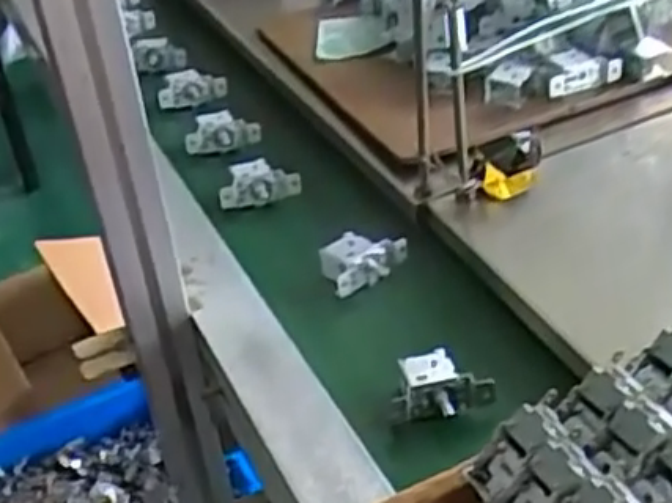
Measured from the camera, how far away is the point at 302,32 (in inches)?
40.67

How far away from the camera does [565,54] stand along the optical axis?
856 mm

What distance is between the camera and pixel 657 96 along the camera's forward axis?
2.763 ft

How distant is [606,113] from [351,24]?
1.035 feet

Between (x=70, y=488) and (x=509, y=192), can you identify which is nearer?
(x=509, y=192)

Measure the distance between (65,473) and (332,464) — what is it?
0.775 m

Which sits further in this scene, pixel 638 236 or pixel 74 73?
pixel 638 236

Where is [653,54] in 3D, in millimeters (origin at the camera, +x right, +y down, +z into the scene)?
(283, -176, 848)

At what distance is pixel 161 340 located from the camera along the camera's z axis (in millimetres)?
664

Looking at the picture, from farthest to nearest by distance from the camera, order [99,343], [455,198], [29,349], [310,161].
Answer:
[29,349] → [310,161] → [455,198] → [99,343]

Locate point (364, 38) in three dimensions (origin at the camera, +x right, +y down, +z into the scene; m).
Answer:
(0.029, -0.217, 0.979)

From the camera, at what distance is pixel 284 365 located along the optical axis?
0.641 meters

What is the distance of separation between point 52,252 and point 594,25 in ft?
3.531

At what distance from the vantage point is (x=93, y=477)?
1.232m

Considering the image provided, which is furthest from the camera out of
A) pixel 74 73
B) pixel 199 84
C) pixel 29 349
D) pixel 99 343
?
pixel 29 349

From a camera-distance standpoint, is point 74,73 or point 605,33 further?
point 605,33

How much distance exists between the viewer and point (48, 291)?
1504 millimetres

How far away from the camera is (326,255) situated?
2.308 ft

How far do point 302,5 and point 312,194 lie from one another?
1.366ft

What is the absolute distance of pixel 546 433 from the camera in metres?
0.428

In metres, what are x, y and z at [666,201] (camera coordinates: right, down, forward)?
(0.240, -0.036, 0.693)

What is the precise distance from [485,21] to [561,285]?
331 mm

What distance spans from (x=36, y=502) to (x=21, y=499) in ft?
0.090
